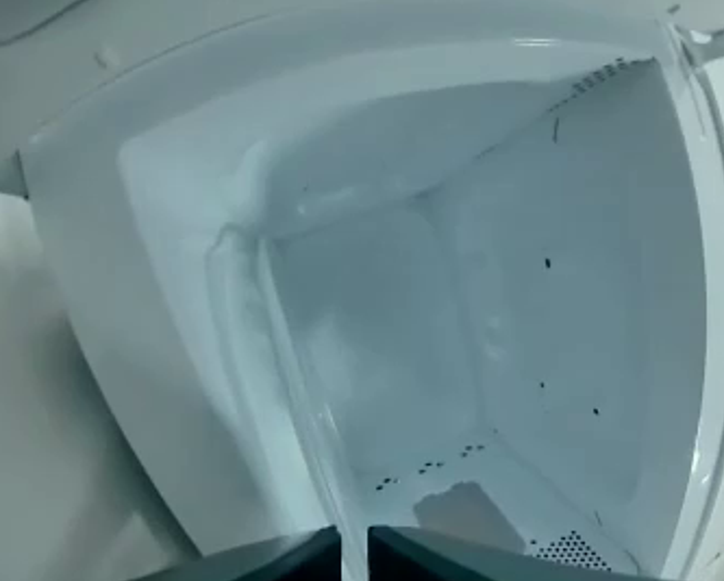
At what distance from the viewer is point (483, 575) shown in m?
0.053

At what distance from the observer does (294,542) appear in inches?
3.00

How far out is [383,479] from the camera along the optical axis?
0.950ft

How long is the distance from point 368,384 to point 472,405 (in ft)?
0.381

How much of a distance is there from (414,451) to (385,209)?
0.792 feet

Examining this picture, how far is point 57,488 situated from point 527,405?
12.03 inches

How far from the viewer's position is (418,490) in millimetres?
272

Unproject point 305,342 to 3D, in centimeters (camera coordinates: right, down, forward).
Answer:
(-5.1, 4.6, 29.3)

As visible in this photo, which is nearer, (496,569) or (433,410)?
(496,569)

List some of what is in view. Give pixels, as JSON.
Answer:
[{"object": "clear glass turntable plate", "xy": [296, 386]}]

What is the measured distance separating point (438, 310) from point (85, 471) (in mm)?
297

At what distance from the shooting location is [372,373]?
1.000 ft

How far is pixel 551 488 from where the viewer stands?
0.731 ft

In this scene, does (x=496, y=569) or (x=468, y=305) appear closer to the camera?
(x=496, y=569)

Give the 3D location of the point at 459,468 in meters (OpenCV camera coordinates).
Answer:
(0.099, 0.170, 0.283)

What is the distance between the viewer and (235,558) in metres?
0.064

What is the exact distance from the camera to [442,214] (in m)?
0.313

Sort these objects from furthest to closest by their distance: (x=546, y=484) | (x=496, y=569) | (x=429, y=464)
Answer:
(x=429, y=464) > (x=546, y=484) > (x=496, y=569)
